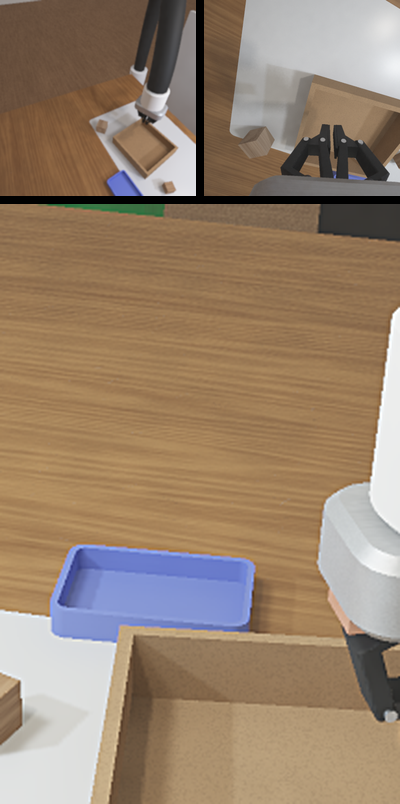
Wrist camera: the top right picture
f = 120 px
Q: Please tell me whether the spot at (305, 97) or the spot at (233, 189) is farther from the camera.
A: That would be the spot at (233, 189).
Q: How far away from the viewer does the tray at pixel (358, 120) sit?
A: The camera is 19.3 centimeters from the tray at pixel (358, 120).
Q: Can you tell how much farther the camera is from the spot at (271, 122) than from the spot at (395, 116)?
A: About 5.7 centimeters.
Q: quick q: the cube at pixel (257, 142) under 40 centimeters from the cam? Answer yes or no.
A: Yes
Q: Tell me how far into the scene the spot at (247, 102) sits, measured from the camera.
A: 22.3 centimeters from the camera.
